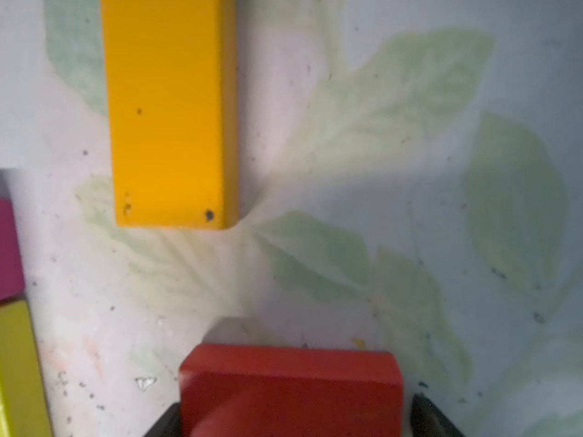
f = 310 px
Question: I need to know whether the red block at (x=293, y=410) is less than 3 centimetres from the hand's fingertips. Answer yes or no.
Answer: Yes.

